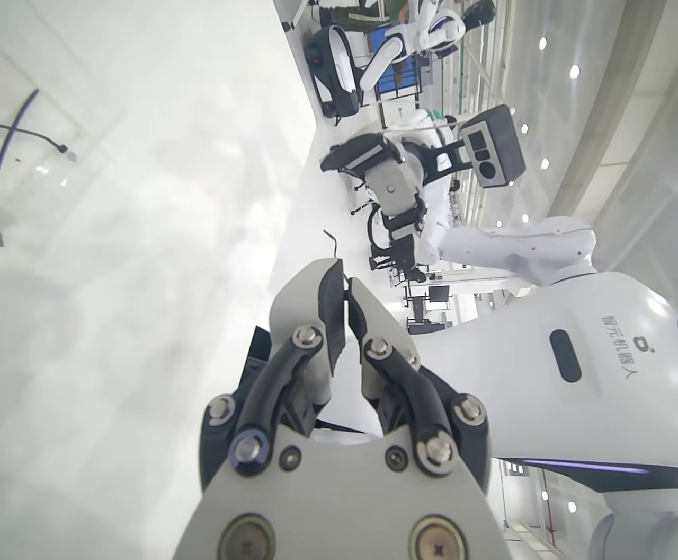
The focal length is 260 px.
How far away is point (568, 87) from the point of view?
3709 mm

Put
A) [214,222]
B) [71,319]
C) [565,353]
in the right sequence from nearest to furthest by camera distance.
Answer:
[71,319], [214,222], [565,353]

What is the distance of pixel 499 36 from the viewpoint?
14.044 ft

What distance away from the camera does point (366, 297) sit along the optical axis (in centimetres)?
11.7

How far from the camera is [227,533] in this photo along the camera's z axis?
1.78 inches

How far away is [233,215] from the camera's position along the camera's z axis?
12.23 inches

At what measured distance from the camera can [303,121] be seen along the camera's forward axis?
1.701 feet

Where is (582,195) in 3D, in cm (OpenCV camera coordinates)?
(401.8, -143.2, 403.5)

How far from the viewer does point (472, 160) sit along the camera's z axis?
0.794 ft

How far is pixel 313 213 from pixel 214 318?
76.97 inches

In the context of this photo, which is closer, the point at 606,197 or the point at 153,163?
the point at 153,163

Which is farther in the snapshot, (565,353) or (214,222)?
(565,353)

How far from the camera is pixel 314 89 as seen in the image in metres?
2.163

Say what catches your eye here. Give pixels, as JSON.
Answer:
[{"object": "zip tie", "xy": [335, 244]}]

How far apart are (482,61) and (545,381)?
6707 mm

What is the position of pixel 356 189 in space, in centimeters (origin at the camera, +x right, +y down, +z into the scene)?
(14.9, -111.3, 309.0)

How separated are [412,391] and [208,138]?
329 millimetres
